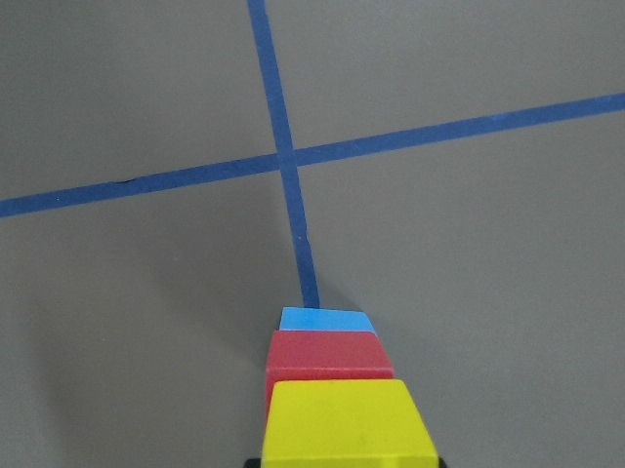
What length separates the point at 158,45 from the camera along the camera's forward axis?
10.29 inches

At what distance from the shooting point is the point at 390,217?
0.27 metres

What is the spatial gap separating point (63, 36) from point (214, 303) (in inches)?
7.02

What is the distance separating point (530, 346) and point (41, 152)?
317 mm

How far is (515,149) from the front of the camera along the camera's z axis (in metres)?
0.27

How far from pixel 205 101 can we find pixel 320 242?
0.11 meters

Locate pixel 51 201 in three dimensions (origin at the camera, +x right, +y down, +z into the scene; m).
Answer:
(-0.156, -0.021, 0.269)

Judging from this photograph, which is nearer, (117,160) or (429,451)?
(429,451)

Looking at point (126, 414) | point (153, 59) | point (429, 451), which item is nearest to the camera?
point (429, 451)

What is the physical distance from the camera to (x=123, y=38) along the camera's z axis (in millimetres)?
261

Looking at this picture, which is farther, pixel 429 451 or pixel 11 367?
pixel 11 367

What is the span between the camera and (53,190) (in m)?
0.27

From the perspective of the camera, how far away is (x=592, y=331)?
27.9 centimetres

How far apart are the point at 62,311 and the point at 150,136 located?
12.0cm

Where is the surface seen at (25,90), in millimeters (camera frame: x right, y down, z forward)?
(-167, -85, 263)

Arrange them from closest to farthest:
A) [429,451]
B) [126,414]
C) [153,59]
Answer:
[429,451], [153,59], [126,414]

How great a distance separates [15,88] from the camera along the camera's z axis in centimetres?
26.3

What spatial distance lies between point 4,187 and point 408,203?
0.790 ft

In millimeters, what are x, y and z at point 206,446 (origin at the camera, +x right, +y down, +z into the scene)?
(-67, 132, 285)

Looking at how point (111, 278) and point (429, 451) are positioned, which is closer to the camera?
point (429, 451)

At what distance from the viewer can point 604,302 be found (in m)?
0.28

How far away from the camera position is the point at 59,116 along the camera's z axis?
26.5 cm

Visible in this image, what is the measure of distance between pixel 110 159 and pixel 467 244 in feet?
0.72
